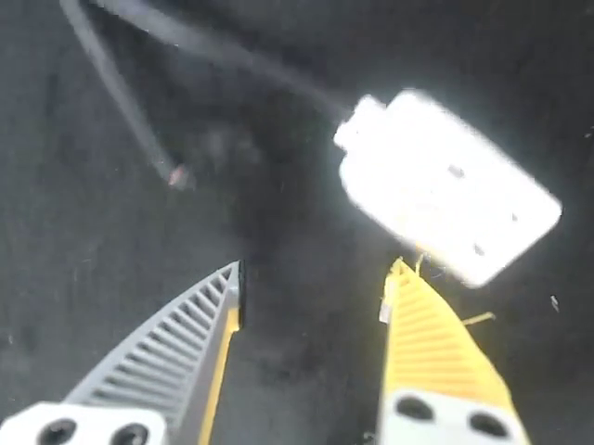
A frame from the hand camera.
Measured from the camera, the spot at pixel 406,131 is 0.108 m away.
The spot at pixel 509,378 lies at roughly 0.163 m from the camera.
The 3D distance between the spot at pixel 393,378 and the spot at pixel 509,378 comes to 0.106 m.
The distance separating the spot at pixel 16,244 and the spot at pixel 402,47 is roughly 0.120 m.
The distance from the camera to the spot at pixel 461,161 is 0.108 m.
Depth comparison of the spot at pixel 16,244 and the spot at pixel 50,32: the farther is the spot at pixel 16,244.
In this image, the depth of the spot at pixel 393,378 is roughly 0.085 m.
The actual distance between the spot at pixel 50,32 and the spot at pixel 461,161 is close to 0.103 m.
